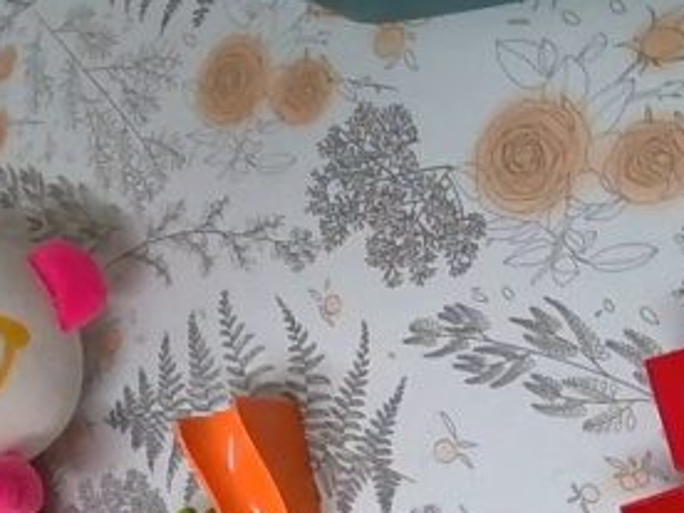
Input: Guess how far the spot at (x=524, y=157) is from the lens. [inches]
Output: 13.3 inches
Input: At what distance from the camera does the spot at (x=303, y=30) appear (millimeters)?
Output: 407 millimeters
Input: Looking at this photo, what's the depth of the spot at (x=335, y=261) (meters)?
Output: 0.376 meters
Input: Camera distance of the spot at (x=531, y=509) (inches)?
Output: 12.3 inches
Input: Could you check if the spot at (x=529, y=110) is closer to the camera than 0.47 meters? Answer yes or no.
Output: Yes
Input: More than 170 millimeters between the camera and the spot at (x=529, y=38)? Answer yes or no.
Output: Yes
